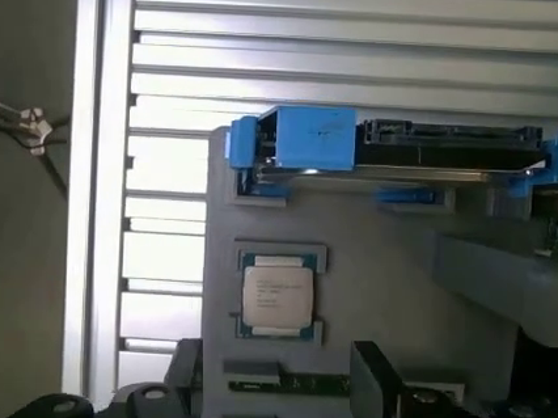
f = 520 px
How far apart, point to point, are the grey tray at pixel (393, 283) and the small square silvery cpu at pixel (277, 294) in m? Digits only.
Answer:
0.08
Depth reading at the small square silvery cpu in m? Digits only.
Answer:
0.31
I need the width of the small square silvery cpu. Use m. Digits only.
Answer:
0.04
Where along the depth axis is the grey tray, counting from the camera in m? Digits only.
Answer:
0.32
